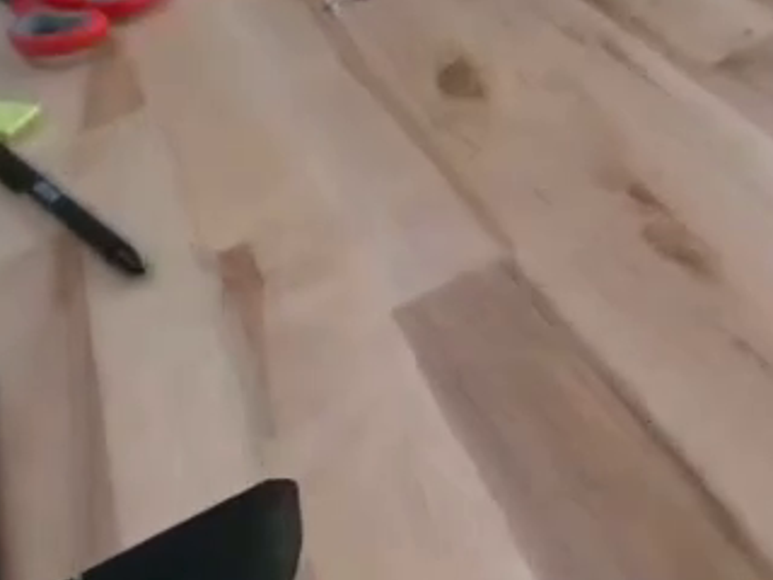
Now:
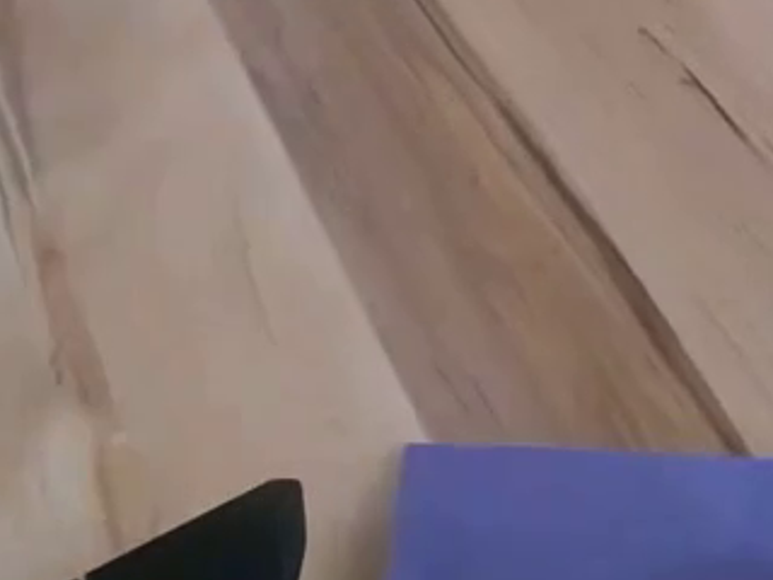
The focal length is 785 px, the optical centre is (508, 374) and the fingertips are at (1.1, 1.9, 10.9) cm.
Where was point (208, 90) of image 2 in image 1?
[391, 375]
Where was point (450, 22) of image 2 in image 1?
[559, 319]
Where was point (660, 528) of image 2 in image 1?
out of view
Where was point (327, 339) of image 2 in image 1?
[479, 543]
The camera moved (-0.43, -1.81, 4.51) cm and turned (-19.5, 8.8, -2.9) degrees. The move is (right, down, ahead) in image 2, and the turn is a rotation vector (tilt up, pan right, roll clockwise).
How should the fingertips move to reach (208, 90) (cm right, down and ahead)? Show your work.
Match in image 1: (391, 375)
Lens distortion: small
With the camera's turn undone = (391, 375) rotated by (19.5, -8.8, 2.9) degrees = (258, 81)
Disparity in x = 258 - 208 = 50 px
Pixels from centre = 258 - 508 = -250 px
Depth = (focal length * move right - pixels from centre * move ahead) / disparity = (785 * (-0.43) - (-250) * 4.51) / 50 = (-337.55 - (-1127.5)) / 50 = 789.95 / 50 = 15.8 cm
Right of the camera = (x - centre x) * depth / focal length = (208 - 508) * 15.8 / 785 = -6.0 cm
Down from the camera = (y - centre y) * depth / focal length = (90 - 374) * 15.8 / 785 = -5.7 cm
From the fingertips = (right, down, depth) - fingertips = (-6.0, -5.7, 15.8) - (1.1, 1.9, 10.9) = (-7.1, -7.6, 4.9) cm
Is that point where the fingertips would close? no
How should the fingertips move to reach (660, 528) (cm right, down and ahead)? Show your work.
Match in image 1: out of view, so can't triangulate
Depth by eye ~ 11.8 cm
Right of the camera = (x - centre x) * depth / focal length = (660 - 508) * 11.8 / 785 = 2.3 cm
Down from the camera = (y - centre y) * depth / focal length = (528 - 374) * 11.8 / 785 = 2.3 cm
From the fingertips = (right, down, depth) - fingertips = (2.3, 2.3, 11.8) - (1.1, 1.9, 10.9) = (1.2, 0.4, 0.9) cm
Is that point where the fingertips would close? maybe
